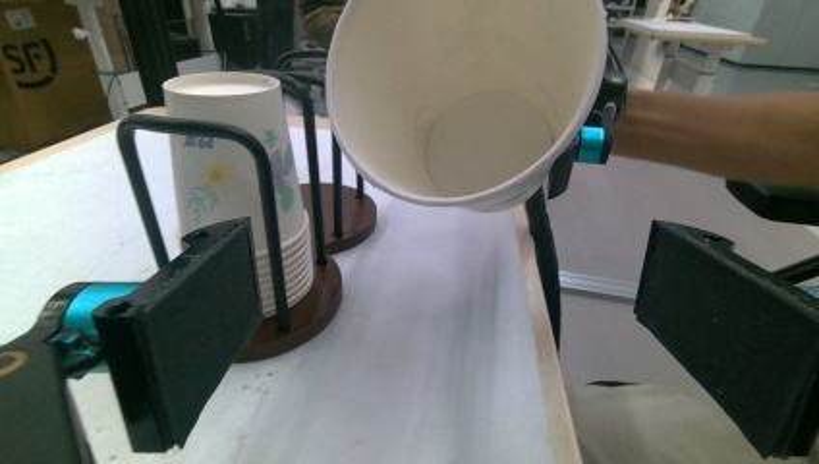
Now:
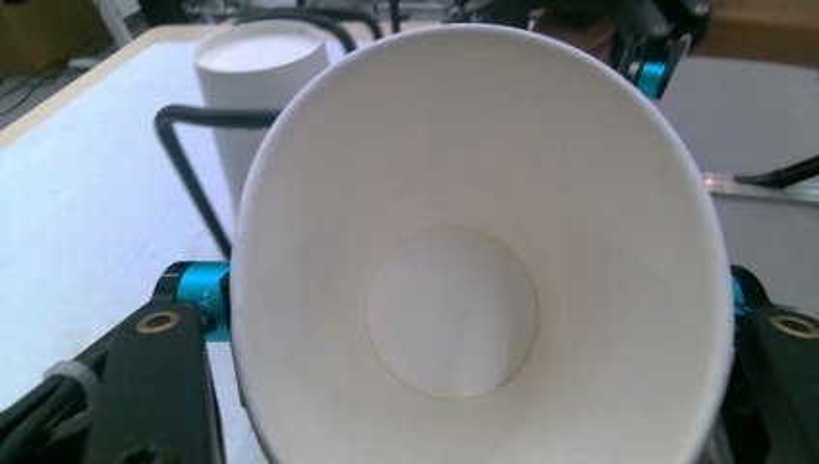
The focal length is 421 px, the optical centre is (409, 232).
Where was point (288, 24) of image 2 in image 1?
[256, 76]
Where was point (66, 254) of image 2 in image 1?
[3, 277]
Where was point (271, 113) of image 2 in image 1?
[222, 126]
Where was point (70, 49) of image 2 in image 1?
[68, 132]
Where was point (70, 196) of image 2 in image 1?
[25, 229]
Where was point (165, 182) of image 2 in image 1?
[125, 224]
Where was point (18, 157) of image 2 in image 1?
out of view
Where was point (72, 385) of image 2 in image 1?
on the gripper
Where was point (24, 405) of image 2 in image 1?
on the gripper
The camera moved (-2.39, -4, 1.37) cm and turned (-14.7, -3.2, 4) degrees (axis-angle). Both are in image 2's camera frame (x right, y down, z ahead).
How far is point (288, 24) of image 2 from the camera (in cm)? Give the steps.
Same point in image 1: (256, 76)
Lens distortion: small
Without the rotation = (256, 76) rotated by (14.7, 3.2, -4) degrees = (247, -45)
Parallax in y = -45 − 24 = -69 px
Pixels from centre = -45 − 232 = -277 px
Depth = (focal length × move down − pixels from centre × move ahead) ÷ parallax = (421 × (-4) − (-277) × 1.37) ÷ (-69) = (-1684 − (-379.49)) ÷ (-69) = -1304.51 ÷ (-69) = 18.9 cm
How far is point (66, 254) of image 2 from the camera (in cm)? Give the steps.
Same point in image 1: (3, 277)
Lens distortion: small
Without the rotation = (3, 277) rotated by (14.7, 3.2, -4) degrees = (47, 195)
Parallax in y = 195 − 254 = -59 px
Pixels from centre = 195 − 232 = -37 px
Depth = (focal length × move down − pixels from centre × move ahead) ÷ parallax = (421 × (-4) − (-37) × 1.37) ÷ (-59) = (-1684 − (-50.69)) ÷ (-59) = -1633.31 ÷ (-59) = 27.7 cm
